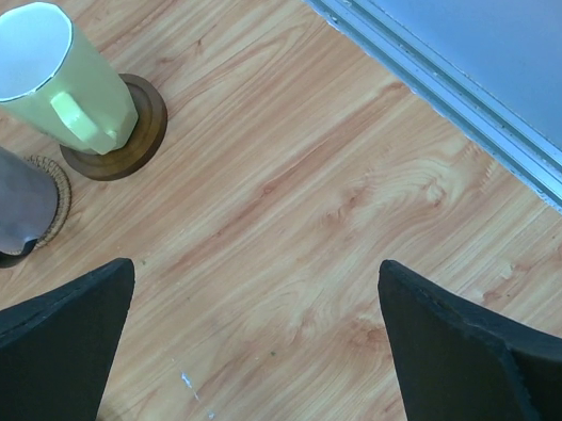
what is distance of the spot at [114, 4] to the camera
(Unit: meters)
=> 0.454
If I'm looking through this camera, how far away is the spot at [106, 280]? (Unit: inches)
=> 4.9
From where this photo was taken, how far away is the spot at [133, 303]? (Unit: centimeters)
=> 34.4
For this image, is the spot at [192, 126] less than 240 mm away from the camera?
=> no
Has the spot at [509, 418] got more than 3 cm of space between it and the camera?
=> yes
